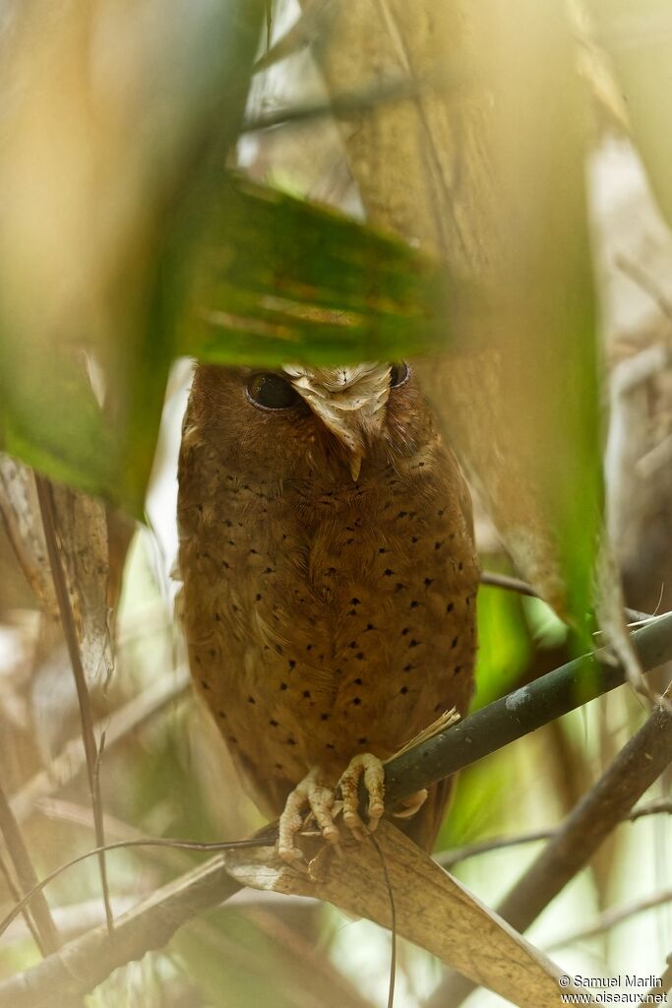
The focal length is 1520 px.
- What is the longest measurement of the thin twig at pixel x=80, y=674 in mm? Digits only.
= 135
